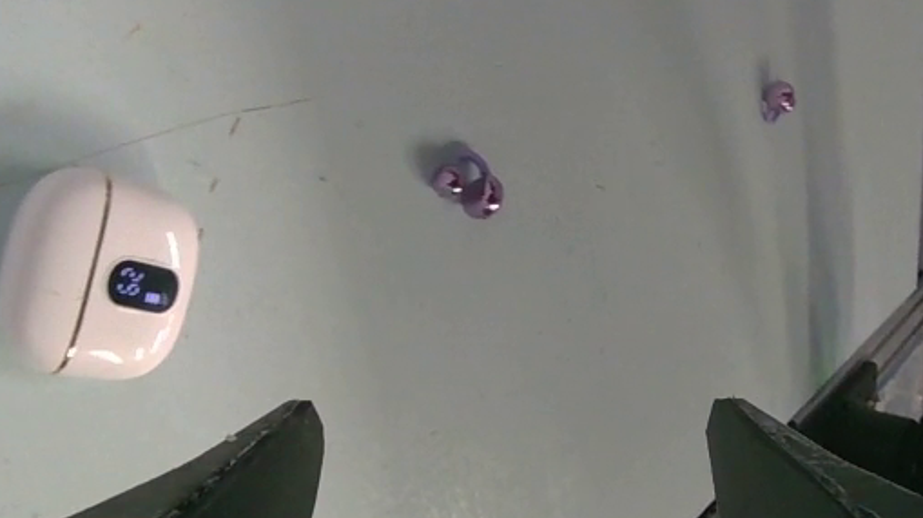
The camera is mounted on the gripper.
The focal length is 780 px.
How far does the hand have to reach forward to get level with the shiny purple earbud @ (466,182)? Use centimetres. Answer: About 15.7 cm.
Relative to the hand, does the shiny purple earbud @ (466,182) fall on the left or right? Answer: For the shiny purple earbud @ (466,182), it's left.
Please report the distance between the fingertips and the white charging case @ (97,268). Use centimetres. Answer: It measures 11.6 cm.
